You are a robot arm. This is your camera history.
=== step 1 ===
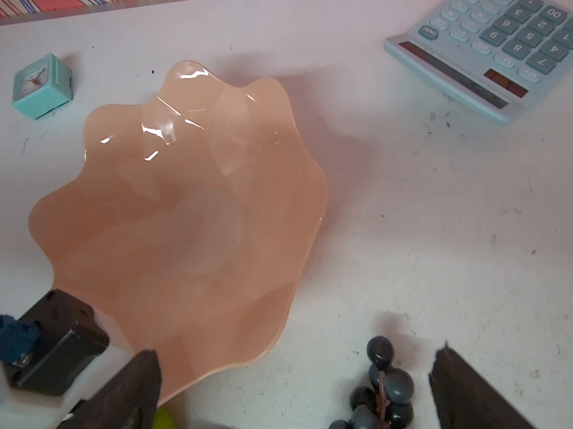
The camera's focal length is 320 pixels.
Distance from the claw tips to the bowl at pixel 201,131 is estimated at 0.256 metres.
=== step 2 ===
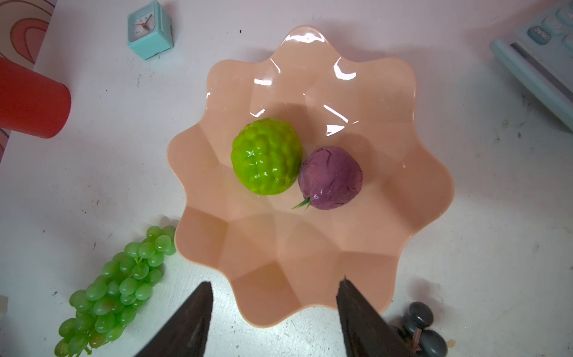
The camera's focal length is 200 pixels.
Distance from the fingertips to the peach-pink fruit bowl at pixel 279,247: 0.127 metres.
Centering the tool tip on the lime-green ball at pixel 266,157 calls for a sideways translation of 0.007 metres left.
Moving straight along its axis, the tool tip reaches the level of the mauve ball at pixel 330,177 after 0.089 metres.
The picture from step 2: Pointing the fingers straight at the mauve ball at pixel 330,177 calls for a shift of 0.048 metres right and 0.011 metres up.
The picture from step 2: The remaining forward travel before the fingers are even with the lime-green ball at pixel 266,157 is 0.108 metres.
